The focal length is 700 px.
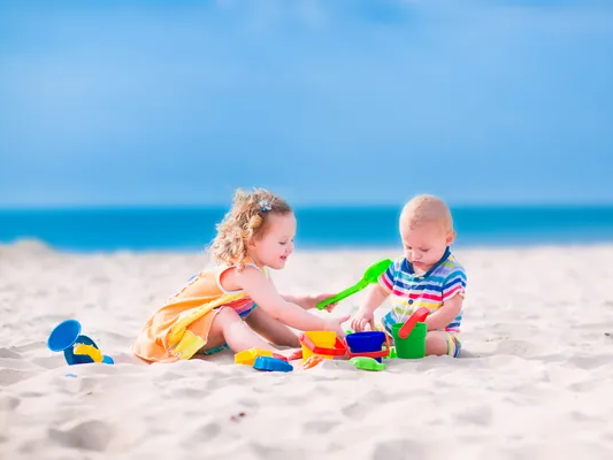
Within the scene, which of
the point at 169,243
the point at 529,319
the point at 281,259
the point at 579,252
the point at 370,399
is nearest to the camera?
the point at 370,399

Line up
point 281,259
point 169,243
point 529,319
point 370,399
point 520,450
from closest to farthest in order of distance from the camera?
point 520,450, point 370,399, point 281,259, point 529,319, point 169,243

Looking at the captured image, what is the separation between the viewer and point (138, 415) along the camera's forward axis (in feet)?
7.80

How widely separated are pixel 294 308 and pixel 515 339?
137cm

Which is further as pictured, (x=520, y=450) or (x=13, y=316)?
(x=13, y=316)

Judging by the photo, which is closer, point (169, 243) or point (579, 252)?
point (579, 252)

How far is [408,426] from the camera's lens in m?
2.29

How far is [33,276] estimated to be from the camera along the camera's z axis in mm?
7891

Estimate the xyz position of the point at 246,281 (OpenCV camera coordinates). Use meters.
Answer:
(-0.29, 0.25, 3.38)

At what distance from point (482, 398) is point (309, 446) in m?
0.74

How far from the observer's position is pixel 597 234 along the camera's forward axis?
19.5 meters

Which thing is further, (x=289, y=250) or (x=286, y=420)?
(x=289, y=250)

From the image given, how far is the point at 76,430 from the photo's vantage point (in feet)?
7.46

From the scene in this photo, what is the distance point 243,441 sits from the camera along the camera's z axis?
2.19m

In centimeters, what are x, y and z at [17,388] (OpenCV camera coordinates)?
(-110, 60, 269)

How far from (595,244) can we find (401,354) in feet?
37.6

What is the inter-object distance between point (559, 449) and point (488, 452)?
0.23 metres

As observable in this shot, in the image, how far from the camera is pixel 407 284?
353 centimetres

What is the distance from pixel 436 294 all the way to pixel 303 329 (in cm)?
67

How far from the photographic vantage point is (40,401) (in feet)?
8.23

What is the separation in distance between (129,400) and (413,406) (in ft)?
3.32

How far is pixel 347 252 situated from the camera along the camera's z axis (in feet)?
39.6

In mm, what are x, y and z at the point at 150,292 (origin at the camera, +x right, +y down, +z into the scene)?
(-1421, 570, 6407)
